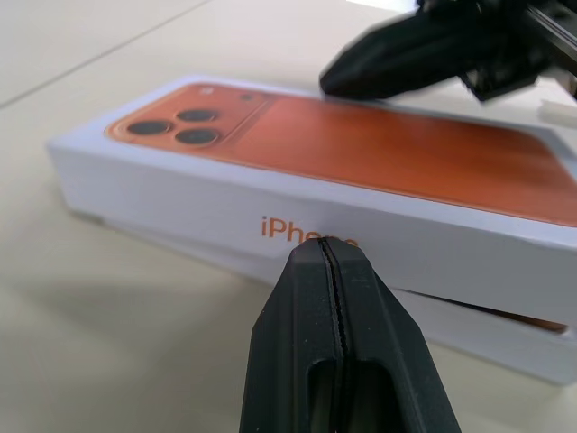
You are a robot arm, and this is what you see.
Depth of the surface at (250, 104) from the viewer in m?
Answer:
0.151
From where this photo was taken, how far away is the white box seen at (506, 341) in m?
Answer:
0.107
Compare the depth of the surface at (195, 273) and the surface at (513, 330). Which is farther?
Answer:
surface at (195, 273)
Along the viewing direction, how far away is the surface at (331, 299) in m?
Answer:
0.066
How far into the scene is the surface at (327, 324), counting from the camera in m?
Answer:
0.062
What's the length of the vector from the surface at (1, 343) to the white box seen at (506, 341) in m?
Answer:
0.148
